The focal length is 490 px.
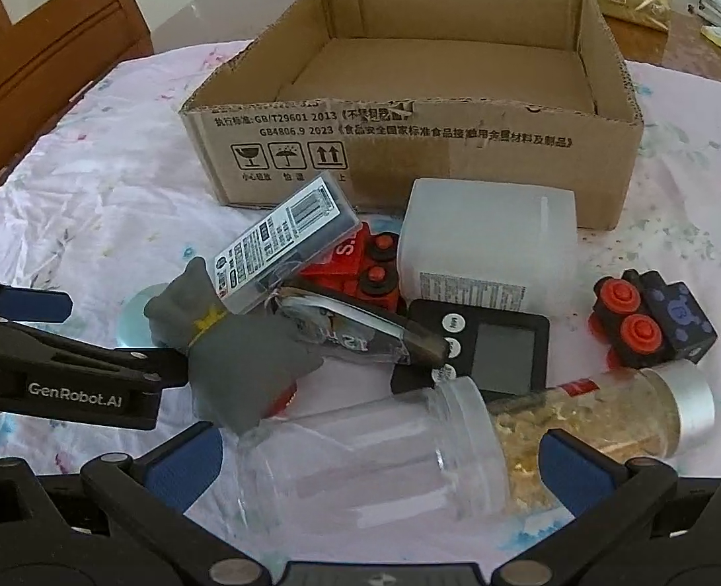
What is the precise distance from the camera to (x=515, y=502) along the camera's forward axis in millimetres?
155

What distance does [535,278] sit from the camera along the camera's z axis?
0.682 ft

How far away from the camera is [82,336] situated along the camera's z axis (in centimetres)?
26.6

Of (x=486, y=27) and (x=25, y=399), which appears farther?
(x=486, y=27)

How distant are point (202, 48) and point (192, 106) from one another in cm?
30.2

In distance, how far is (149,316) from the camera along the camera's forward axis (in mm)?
199

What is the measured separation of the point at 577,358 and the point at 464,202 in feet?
0.304

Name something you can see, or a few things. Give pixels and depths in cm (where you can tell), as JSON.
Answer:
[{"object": "clear jar", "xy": [464, 444]}, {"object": "empty cardboard box", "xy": [419, 153], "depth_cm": 24.6}, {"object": "black timer", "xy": [498, 348], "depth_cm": 21.8}, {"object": "white plastic tub", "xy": [488, 249], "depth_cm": 21.4}, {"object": "barcoded flat box", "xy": [286, 242], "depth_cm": 23.9}, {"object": "grey toy", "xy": [240, 350], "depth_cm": 19.9}]

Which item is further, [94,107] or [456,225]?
[94,107]

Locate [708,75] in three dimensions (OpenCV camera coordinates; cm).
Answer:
(35.8, -23.3, 38.2)

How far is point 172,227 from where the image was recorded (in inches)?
12.30

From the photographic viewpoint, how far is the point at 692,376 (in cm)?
15.8

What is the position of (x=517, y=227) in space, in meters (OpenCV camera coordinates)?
(0.072, -0.031, 0.218)

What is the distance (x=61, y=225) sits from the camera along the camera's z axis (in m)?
0.332

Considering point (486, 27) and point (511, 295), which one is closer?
point (511, 295)

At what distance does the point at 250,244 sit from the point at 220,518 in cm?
14.0

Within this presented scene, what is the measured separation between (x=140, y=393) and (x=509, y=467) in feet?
0.421

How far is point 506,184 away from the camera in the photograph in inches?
9.35
